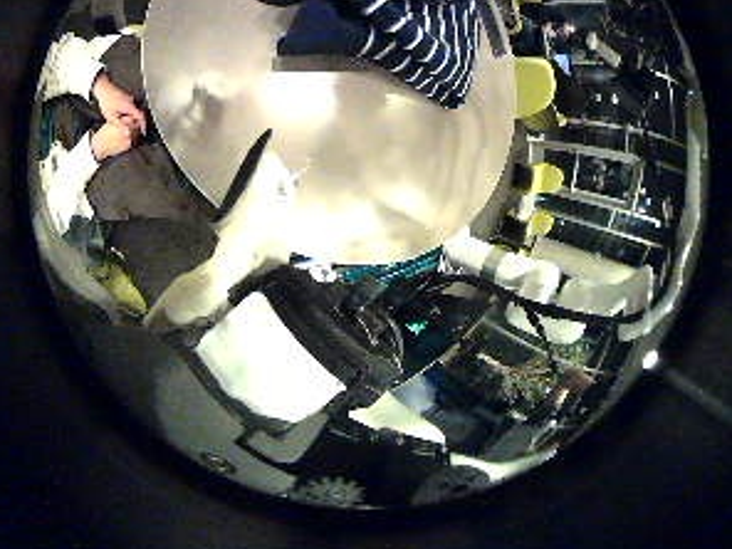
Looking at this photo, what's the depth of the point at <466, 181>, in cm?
34.3 cm
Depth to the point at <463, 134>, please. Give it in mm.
267 mm
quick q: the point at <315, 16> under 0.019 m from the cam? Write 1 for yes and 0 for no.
0
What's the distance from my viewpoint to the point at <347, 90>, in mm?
135 mm
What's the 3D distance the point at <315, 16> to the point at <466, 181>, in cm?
40.3 cm
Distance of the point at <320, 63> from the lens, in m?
0.102 m
